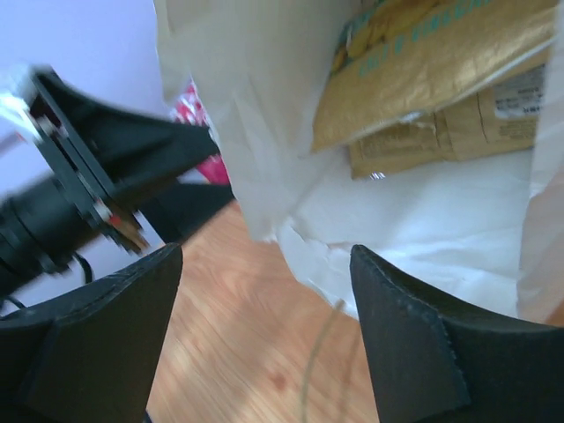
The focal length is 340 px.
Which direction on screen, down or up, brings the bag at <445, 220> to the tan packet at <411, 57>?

up

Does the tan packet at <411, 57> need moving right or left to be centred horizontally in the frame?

left

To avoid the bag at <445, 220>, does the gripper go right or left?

left

